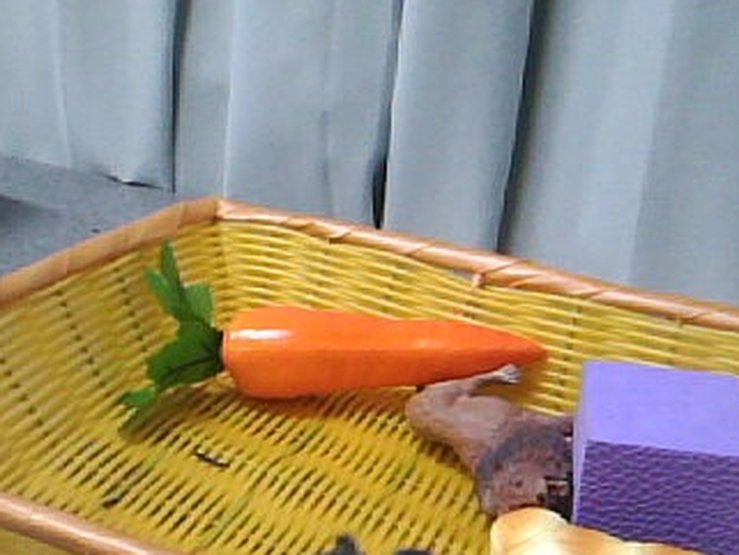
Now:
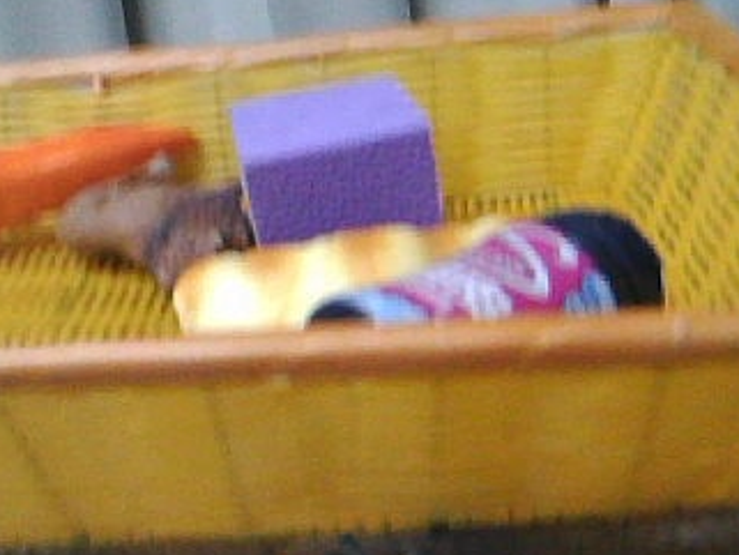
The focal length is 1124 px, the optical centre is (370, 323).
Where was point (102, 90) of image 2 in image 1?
[479, 283]
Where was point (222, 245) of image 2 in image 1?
[545, 494]
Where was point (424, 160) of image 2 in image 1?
out of view
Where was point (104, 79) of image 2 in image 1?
[484, 274]
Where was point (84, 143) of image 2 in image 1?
[451, 335]
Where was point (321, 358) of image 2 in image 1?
out of view
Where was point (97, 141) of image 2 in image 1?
[463, 336]
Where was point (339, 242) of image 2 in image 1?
[650, 552]
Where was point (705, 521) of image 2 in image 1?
out of view
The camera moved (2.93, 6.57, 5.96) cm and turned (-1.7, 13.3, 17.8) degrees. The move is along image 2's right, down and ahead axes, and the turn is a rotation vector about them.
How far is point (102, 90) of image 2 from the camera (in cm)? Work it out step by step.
In image 1: (479, 283)
Lens distortion: small
With the camera's turn undone = (479, 283) rotated by (1.7, -13.3, -17.8) degrees = (198, 259)
Shift in y = 259 − 90 = 169 px
Pixels from centre = 259 − 323 = -64 px
Depth = (focal length × move down − pixels from centre × move ahead) ÷ shift = (1124 × 6.57 − (-64) × 5.96) ÷ 169 = (7384.68 − (-381.44)) ÷ 169 = 7766.12 ÷ 169 = 46.0 cm
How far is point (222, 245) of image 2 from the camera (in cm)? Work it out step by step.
In image 1: (545, 494)
Lens distortion: small
With the camera's turn undone = (545, 494) rotated by (1.7, -13.3, -17.8) degrees = (325, 438)
Shift in y = 438 − 245 = 193 px
Pixels from centre = 438 − 323 = 115 px
Depth = (focal length × move down − pixels from centre × move ahead) ÷ shift = (1124 × 6.57 − 115 × 5.96) ÷ 193 = (7384.68 − 685.4) ÷ 193 = 6699.28 ÷ 193 = 34.7 cm
